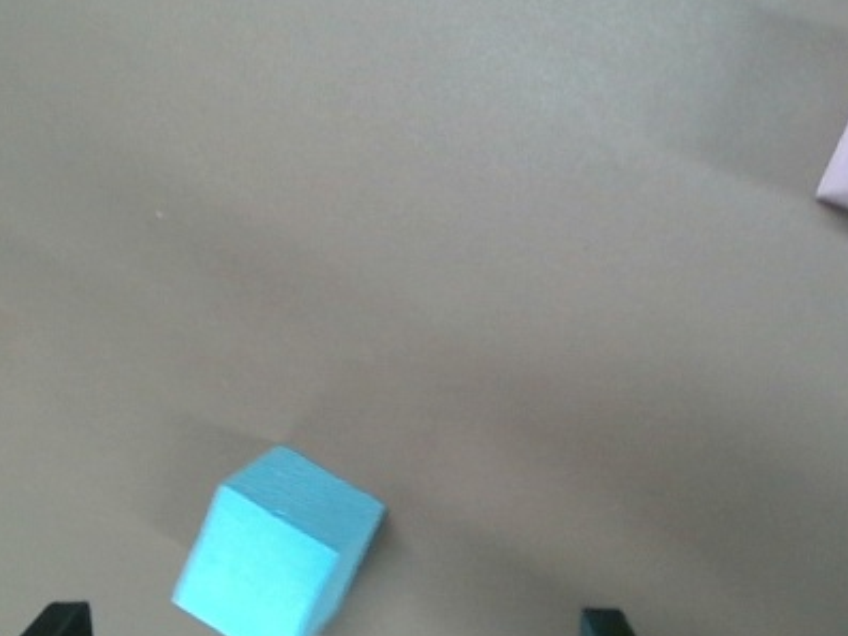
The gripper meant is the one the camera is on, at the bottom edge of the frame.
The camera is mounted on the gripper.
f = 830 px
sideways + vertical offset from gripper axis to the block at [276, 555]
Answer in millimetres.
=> 37 mm to the left and 54 mm down
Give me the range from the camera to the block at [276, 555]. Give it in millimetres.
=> 338 mm
